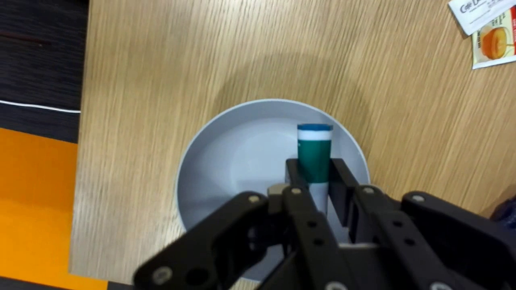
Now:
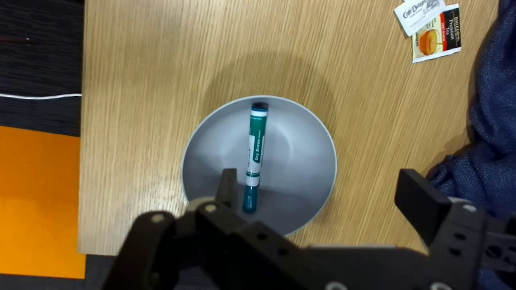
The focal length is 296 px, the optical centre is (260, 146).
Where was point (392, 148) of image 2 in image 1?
[444, 175]
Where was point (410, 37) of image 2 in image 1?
[470, 36]
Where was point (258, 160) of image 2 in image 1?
moved
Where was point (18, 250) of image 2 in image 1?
[48, 260]
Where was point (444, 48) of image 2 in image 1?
[514, 51]
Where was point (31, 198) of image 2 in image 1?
[64, 209]
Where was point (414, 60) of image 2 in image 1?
[475, 66]
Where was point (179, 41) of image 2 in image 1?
[188, 39]
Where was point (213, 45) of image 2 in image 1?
[226, 44]
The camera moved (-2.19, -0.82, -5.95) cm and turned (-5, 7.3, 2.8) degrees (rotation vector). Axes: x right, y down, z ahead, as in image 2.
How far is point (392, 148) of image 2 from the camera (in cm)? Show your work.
In image 1: (444, 175)
Lens distortion: small
With the camera's turn undone = (444, 175) rotated by (5, -7.3, -2.8) degrees = (395, 140)
Disparity in y = 140 − 148 = -8 px, too small to triangulate
Depth ≈ 40.2 cm
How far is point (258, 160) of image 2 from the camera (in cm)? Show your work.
In image 1: it moved, so can't triangulate
Depth ≈ 35.1 cm
